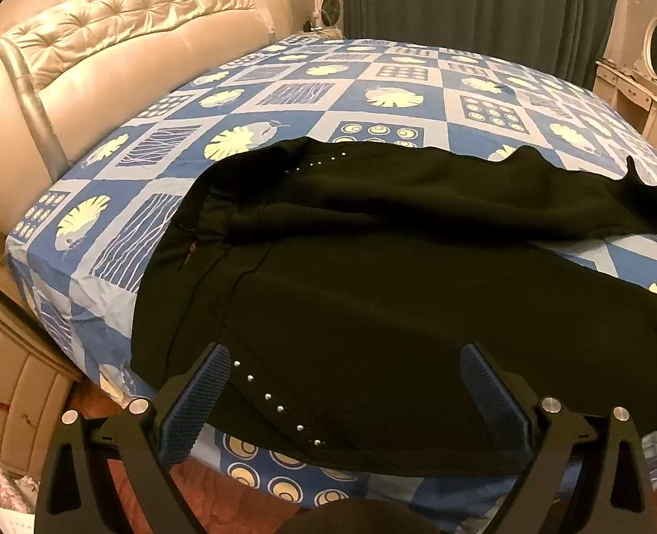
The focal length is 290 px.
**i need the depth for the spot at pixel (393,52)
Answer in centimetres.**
91.4 centimetres or so.

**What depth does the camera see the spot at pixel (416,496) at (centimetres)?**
Close to 16.9 centimetres.

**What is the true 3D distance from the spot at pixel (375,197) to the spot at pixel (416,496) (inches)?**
About 10.7 inches.

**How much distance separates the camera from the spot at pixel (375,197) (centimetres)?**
I'd estimate 26.9 centimetres.

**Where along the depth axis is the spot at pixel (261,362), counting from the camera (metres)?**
0.198 metres.

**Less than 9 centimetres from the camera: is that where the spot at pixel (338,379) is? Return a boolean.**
False

